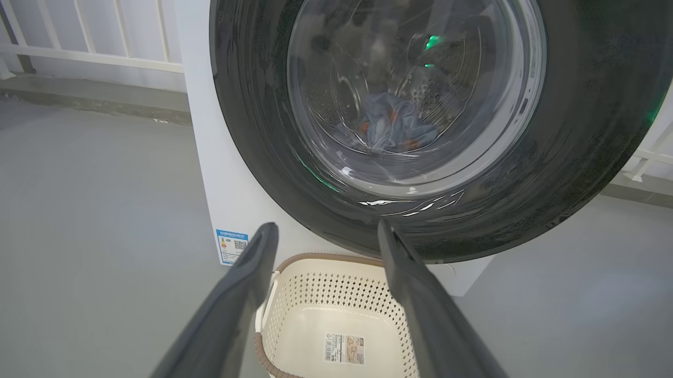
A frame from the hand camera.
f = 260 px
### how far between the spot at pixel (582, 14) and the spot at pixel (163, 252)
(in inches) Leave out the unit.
32.7

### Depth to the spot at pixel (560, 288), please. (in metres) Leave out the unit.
0.670

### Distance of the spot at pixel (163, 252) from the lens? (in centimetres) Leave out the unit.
60.2

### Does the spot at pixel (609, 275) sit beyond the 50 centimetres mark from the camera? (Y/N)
Y

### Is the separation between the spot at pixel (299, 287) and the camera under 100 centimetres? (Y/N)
Y

